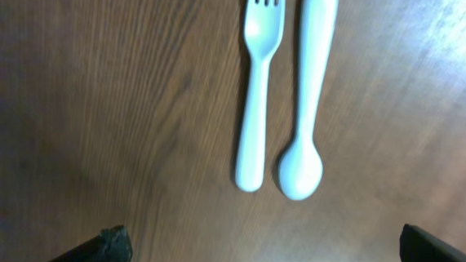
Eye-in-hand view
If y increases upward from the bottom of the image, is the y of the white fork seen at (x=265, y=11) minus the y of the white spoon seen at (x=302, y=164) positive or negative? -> Positive.
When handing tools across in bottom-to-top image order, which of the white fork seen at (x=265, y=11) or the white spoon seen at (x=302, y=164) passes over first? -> The white spoon.
